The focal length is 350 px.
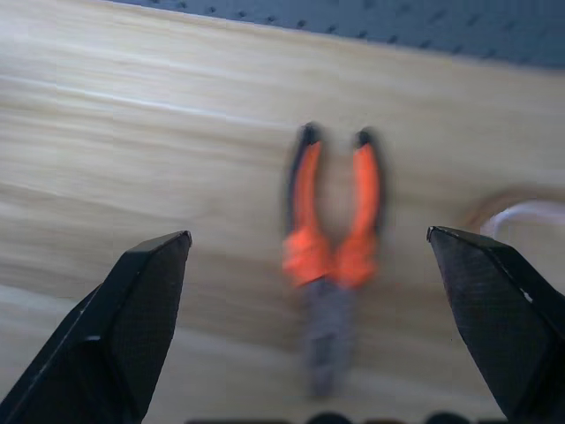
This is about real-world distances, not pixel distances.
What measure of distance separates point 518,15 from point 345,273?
0.226 metres

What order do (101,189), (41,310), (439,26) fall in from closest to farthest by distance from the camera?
(41,310) → (101,189) → (439,26)

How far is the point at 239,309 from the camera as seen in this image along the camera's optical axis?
0.181 metres

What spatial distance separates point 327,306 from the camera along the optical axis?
0.559ft

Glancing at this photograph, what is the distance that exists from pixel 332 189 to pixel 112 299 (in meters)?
0.162

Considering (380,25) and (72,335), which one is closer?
(72,335)

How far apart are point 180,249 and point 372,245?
11.5 cm

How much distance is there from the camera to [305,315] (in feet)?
0.594

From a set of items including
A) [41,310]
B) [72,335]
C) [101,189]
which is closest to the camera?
[72,335]

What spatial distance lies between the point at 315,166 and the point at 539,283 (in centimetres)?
15.6

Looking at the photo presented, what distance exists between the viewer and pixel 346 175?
21.5cm

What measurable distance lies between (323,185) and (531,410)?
0.157m

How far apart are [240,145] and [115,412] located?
0.581ft

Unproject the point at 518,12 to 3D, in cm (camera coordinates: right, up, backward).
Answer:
(16.8, 13.9, -24.0)

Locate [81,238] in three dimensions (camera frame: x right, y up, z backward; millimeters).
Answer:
(-112, -16, -196)

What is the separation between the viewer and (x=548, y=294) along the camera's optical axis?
66mm

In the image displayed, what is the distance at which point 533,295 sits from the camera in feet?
0.216

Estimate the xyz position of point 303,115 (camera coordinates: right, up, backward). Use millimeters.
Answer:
(17, 65, -235)

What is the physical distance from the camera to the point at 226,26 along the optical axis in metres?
0.272

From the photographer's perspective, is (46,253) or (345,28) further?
(345,28)

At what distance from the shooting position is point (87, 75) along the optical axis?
0.806 feet

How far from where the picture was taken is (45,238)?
0.196 m

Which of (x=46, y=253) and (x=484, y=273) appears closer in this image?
(x=484, y=273)
